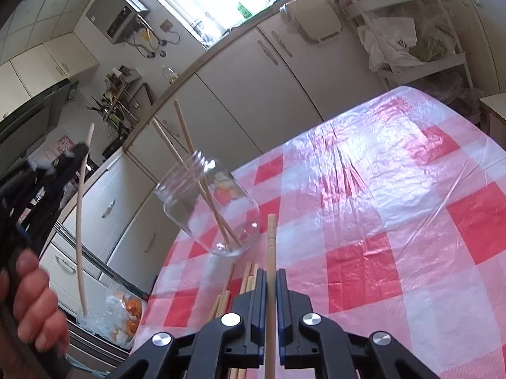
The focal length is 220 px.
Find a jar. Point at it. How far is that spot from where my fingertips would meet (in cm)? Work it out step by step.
Where the fingertips would meet: at (273, 283), depth ≈ 12.9 cm
Jar: at (226, 230), depth ≈ 23.4 cm
Forward = object depth - fingertip depth = 23.4 - 12.9 = 10.5 cm
Right of the fingertips ≈ -4.9 cm
Down from the fingertips ≈ -2.8 cm
Straight-line distance = √(forward² + right² + down²) = √(10.5² + (-4.9)² + (-2.8)²) = 11.9 cm
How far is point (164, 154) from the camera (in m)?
1.191
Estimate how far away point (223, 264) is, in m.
0.261
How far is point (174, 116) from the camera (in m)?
1.008
